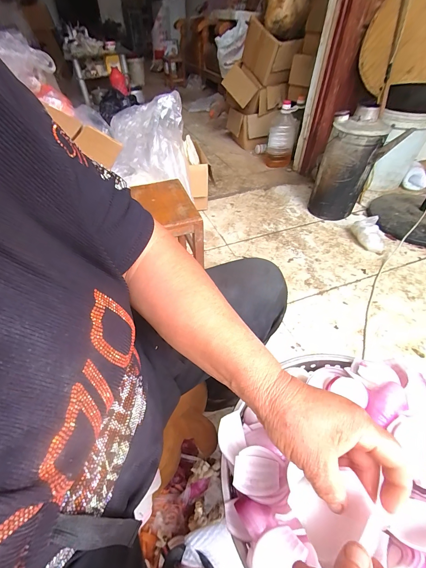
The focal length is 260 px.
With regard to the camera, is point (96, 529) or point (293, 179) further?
point (293, 179)

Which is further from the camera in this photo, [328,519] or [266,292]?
[266,292]

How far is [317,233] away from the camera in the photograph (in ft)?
4.187

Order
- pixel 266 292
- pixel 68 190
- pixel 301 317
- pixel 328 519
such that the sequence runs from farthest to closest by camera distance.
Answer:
pixel 301 317 → pixel 266 292 → pixel 328 519 → pixel 68 190

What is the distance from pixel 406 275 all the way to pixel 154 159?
1092 millimetres

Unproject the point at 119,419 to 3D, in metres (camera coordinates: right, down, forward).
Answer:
(-0.092, 0.133, 0.243)

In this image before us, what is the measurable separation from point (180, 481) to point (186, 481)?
16 millimetres

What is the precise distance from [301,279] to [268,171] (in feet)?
3.154

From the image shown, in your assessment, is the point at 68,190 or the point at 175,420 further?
the point at 175,420

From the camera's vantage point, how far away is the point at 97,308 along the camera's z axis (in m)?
0.191

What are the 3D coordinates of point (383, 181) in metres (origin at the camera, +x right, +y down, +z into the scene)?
(0.899, -0.531, 1.483)

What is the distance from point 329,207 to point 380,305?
0.570 m

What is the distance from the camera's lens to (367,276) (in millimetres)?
1073

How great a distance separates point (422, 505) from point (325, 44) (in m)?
1.818

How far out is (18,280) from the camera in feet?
0.490

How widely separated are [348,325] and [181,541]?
77.0cm

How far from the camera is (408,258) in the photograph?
1163mm

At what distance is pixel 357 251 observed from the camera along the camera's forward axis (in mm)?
1182

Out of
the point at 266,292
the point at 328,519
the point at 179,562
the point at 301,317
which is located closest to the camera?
the point at 328,519

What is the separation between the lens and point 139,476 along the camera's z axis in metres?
0.295

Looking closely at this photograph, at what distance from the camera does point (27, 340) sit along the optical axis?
14.9cm

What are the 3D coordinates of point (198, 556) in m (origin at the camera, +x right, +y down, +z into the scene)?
(-0.028, 0.504, 0.446)

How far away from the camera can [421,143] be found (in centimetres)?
133.1
